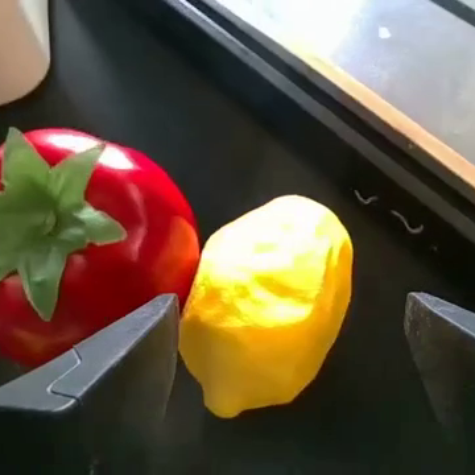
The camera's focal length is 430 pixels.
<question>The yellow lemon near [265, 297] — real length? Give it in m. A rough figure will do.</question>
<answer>It's 0.07 meters long.</answer>
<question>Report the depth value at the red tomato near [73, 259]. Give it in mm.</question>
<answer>105 millimeters, roughly.</answer>
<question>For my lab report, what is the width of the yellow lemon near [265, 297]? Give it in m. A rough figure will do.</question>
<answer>I'd estimate 0.05 meters.</answer>
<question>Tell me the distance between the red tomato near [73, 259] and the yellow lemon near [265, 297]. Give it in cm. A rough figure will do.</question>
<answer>5 centimeters</answer>
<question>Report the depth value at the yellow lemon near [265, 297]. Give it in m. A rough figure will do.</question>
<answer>The yellow lemon near [265, 297] sits about 0.12 meters away.</answer>
